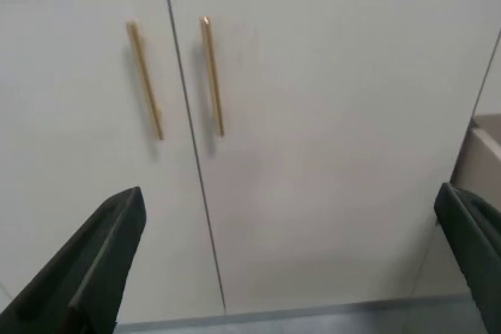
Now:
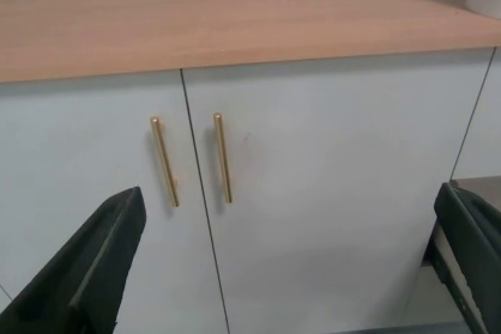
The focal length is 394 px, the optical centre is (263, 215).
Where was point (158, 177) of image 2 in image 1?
[139, 104]
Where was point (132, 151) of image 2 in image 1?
[108, 70]
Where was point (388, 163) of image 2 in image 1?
[402, 93]
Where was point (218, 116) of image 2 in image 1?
[206, 21]
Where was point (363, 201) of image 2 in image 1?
[373, 142]
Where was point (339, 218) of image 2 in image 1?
[346, 163]
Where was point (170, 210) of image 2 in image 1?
[155, 148]
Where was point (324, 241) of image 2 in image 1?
[328, 192]
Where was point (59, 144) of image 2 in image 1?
[22, 58]
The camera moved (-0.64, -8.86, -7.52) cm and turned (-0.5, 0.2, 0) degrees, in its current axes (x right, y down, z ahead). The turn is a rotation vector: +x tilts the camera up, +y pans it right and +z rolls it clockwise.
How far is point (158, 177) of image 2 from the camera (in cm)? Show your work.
Match in image 1: (139, 104)
Lens distortion: small
Corrected for the turn = (139, 104) rotated by (0.5, -0.2, 0) degrees = (137, 100)
Parallax in y = 100 − 177 = -77 px
Pixels from centre = 100 − 215 = -115 px
Depth = (focal length × move down − pixels from centre × move ahead) ÷ parallax = (394 × (-8.86) − (-115) × (-7.52)) ÷ (-77) = (-3490.84 − 864.8) ÷ (-77) = -4355.64 ÷ (-77) = 56.6 cm
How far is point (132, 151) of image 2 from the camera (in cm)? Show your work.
Match in image 1: (108, 70)
Lens distortion: small
Corrected for the turn = (108, 70) rotated by (0.5, -0.2, 0) degrees = (106, 66)
Parallax in y = 66 − 151 = -85 px
Pixels from centre = 66 − 215 = -149 px
Depth = (focal length × move down − pixels from centre × move ahead) ÷ parallax = (394 × (-8.86) − (-149) × (-7.52)) ÷ (-85) = (-3490.84 − 1120.48) ÷ (-85) = -4611.32 ÷ (-85) = 54.3 cm
